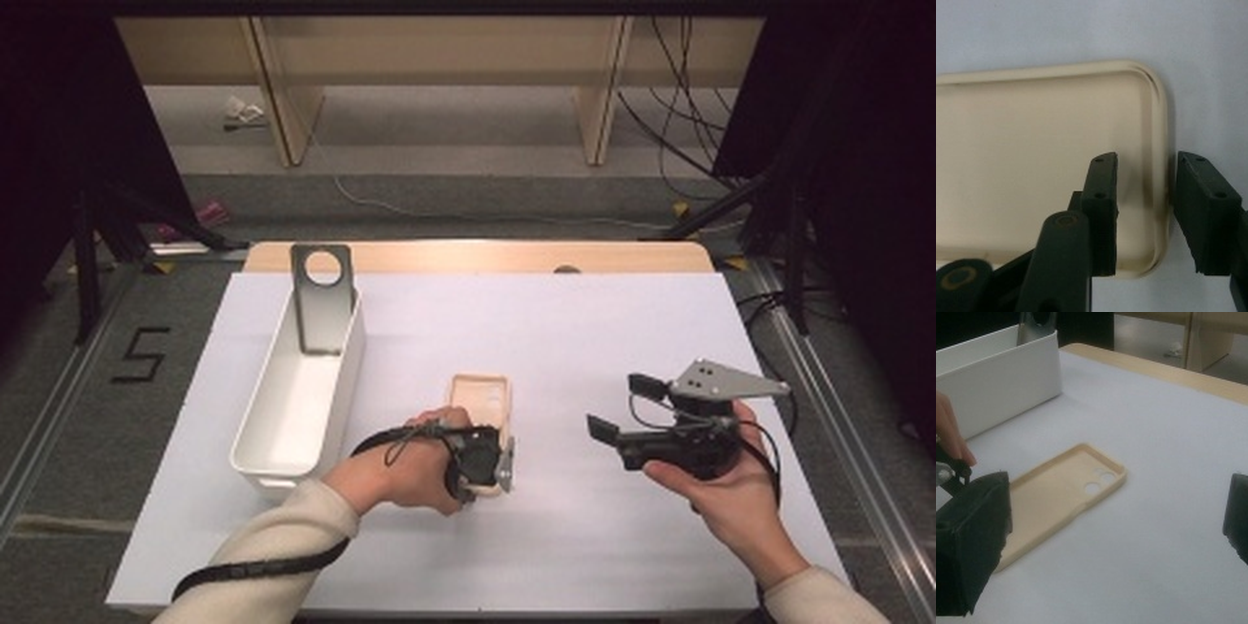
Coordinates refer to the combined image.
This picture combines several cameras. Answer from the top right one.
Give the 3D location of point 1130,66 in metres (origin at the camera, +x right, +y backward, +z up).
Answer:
(0.015, -0.106, 0.034)

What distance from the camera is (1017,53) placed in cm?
12.0

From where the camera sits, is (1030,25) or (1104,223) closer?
(1104,223)

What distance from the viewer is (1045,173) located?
0.408 ft

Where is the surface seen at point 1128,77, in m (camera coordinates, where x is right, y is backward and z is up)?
(0.014, -0.108, 0.030)

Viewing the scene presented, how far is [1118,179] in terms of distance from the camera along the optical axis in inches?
4.52

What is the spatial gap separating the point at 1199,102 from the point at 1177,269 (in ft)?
0.224

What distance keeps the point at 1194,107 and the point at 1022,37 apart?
0.075m

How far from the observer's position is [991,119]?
0.420ft

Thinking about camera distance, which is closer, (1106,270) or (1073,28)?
(1106,270)

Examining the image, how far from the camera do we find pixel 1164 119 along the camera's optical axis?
105 millimetres

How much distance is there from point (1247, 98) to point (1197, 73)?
0.065 feet

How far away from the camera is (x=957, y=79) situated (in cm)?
12.9

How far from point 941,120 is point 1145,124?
0.093m

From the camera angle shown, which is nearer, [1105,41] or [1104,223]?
[1104,223]

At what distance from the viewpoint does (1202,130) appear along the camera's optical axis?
102 millimetres

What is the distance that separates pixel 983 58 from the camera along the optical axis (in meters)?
0.125
